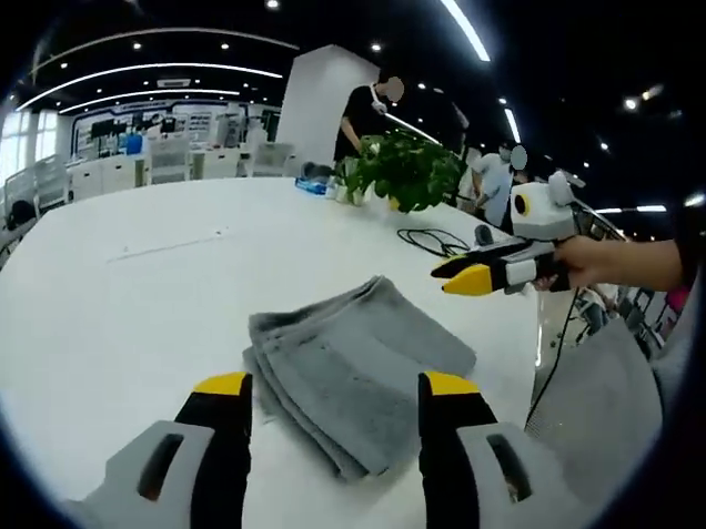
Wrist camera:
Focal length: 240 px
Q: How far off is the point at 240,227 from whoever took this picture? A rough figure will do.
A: 47 centimetres
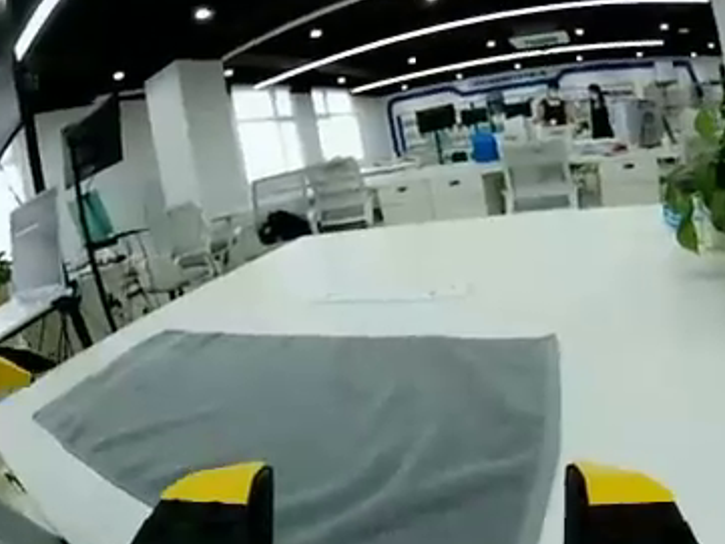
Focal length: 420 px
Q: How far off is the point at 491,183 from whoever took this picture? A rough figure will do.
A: 288 centimetres
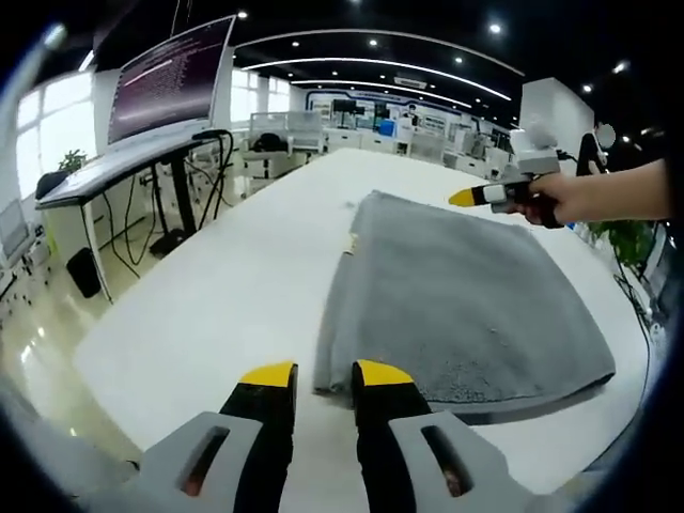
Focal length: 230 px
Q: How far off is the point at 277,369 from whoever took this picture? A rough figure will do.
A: 9 centimetres
